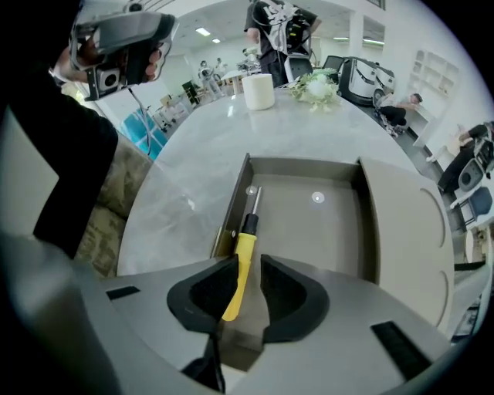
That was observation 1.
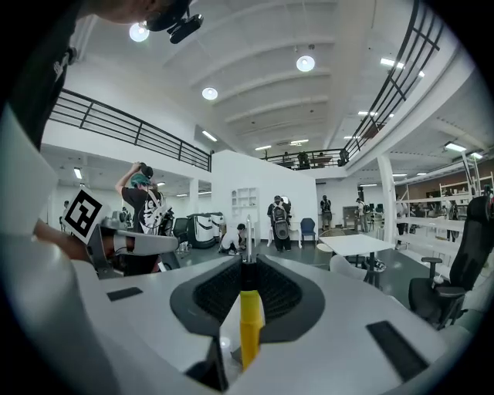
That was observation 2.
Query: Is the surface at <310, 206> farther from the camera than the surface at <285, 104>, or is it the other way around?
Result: the surface at <285, 104>
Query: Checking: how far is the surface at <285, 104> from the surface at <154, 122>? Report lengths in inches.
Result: roughly 217.7 inches
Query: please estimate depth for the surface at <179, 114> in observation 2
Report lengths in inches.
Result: roughly 143.5 inches
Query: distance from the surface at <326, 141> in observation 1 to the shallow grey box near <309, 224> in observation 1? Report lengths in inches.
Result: roughly 7.3 inches
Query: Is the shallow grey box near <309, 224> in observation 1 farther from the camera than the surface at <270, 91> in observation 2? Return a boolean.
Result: false
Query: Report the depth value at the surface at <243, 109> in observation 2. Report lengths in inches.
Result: roughly 197.3 inches
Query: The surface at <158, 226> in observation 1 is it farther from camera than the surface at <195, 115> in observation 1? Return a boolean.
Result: false
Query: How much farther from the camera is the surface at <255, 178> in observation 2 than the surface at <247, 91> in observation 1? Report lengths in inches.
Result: 147.5 inches
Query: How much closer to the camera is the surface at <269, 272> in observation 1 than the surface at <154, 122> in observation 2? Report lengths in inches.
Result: 105.2 inches
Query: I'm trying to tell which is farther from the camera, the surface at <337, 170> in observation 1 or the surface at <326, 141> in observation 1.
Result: the surface at <326, 141> in observation 1
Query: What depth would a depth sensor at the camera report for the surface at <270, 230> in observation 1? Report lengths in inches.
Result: roughly 5.4 inches
